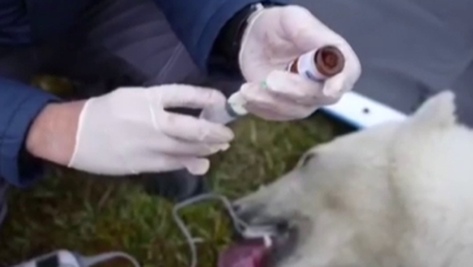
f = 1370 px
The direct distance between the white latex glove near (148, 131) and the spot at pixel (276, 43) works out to 0.19 m.
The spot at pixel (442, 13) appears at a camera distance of 2.10 m.
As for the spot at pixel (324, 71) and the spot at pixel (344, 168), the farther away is the spot at pixel (344, 168).
